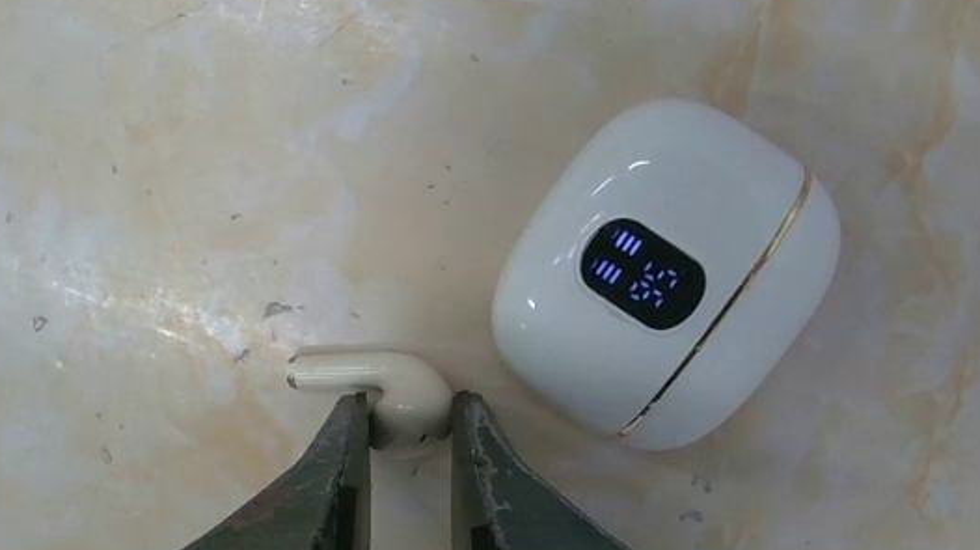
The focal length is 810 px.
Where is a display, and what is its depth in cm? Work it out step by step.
Location: (643, 273)
Edges: (592, 241), (693, 308)
Size in the image = √((693 - 592)² + (308 - 241)²) = 121 px
Real size ≈ 1.8 cm
Distance from the camera = focal length × real size / size in the image = 810 × 1.8 / 121 = 12.0 cm
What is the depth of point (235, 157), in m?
0.143
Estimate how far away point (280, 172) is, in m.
0.143
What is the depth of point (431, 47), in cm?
13.6
